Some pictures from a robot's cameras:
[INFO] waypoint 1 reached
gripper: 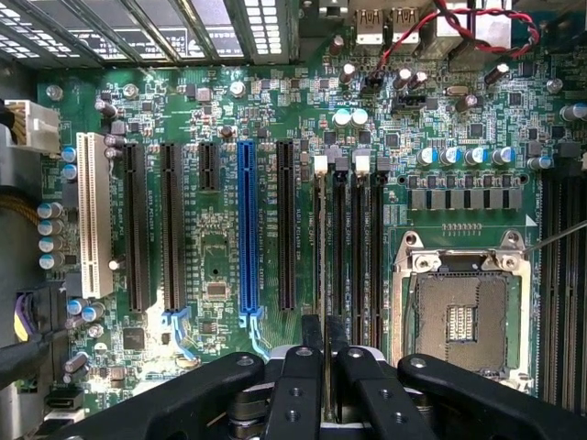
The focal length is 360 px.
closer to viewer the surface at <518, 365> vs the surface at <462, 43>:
surface at <462, 43>
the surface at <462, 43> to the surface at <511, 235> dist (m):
0.103
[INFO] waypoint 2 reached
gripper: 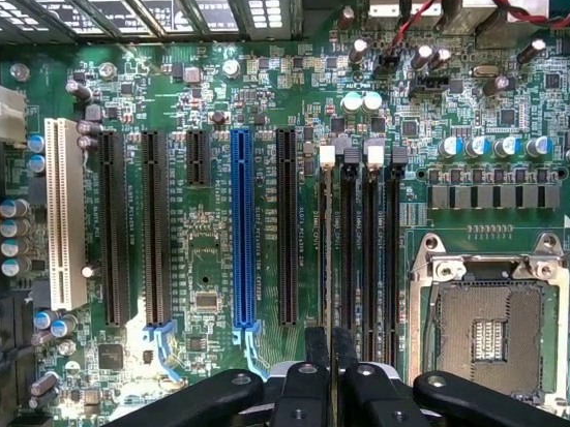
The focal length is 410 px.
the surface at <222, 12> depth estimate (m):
0.192
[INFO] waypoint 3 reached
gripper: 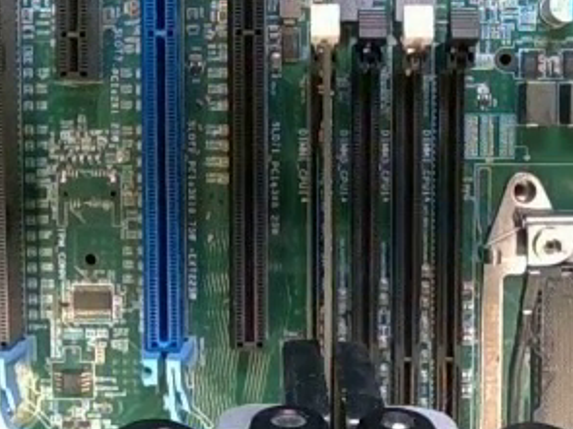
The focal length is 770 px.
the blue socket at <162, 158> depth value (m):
0.179
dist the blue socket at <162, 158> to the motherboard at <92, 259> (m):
0.032
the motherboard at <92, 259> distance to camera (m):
0.188
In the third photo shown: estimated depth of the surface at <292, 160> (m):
0.187
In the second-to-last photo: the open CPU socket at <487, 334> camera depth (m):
0.188
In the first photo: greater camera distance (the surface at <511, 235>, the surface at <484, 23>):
surface at <511, 235>
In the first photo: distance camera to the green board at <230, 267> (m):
0.197
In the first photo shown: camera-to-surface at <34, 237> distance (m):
0.195
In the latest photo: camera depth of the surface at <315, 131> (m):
0.185
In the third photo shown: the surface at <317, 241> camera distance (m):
0.188
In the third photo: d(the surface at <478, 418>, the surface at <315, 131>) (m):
0.082
